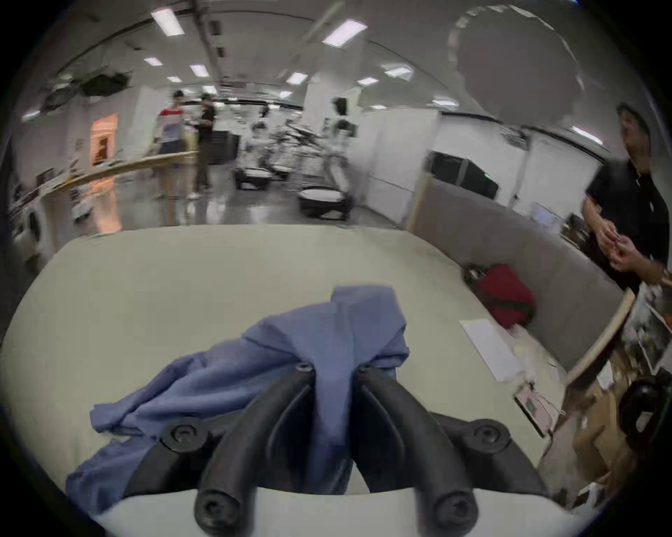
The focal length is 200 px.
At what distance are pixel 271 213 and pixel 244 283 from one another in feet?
6.913

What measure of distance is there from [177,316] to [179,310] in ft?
0.061

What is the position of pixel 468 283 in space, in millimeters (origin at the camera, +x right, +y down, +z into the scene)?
(533, 57, 689)

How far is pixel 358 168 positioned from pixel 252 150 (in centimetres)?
192.2

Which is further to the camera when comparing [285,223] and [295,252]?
[285,223]

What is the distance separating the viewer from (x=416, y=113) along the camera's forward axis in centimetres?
204.7

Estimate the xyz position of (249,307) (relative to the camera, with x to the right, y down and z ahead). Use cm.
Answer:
(-19.1, 8.3, 40.7)

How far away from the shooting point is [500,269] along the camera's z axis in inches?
23.23

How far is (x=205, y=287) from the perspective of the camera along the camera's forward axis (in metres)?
0.424

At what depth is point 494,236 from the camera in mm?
653

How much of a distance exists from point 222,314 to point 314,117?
19.146 ft

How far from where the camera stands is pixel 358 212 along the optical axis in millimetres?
2983

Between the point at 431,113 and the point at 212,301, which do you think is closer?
the point at 212,301

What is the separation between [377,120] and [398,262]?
3.219 meters

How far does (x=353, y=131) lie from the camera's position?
195.4 cm

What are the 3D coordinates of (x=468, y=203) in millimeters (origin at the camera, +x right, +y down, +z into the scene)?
(608, -302, 753)

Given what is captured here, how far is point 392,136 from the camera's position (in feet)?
8.241

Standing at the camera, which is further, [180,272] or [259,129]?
[259,129]

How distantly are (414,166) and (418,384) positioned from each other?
2691 millimetres

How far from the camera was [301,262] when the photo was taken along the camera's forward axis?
60.9 centimetres

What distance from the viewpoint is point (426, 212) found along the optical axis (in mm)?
998

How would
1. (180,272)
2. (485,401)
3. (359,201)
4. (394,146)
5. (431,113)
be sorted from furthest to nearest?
(359,201) → (394,146) → (431,113) → (180,272) → (485,401)

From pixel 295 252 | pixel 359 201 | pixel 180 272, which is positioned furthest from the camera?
pixel 359 201
